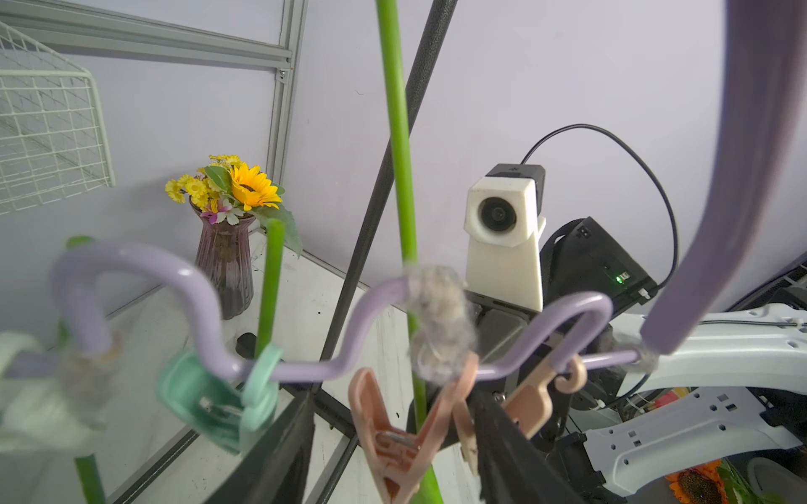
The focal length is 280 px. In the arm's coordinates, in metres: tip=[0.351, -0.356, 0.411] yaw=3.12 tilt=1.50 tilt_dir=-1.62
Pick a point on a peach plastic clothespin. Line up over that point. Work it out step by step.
Peach plastic clothespin: at (394, 437)
Where the gripper would land: (388, 424)
Gap right in the picture ~ 0.003 m
Gap up in the picture ~ -0.002 m
Picture right, in the arm's axes = (cos(yaw), sin(yaw)) = (cos(3.12), sin(3.12)) = (-1.000, 0.022)
Picture up, in the arm's axes = (-sin(yaw), cos(yaw)) = (-0.022, -1.000)
Move = gap right * picture right + gap up * picture up = 0.003 * (-1.000, 0.022) + (-0.002) * (-0.022, -1.000) = (-0.003, 0.002) m
Target = tip + move = (0.351, -0.356) + (-0.003, 0.002) = (0.348, -0.354) m
Length of the move = sqrt((-0.003)**2 + 0.002**2) = 0.004 m
Lined up to begin with (within 0.02 m)? 0.004 < 0.02, so yes
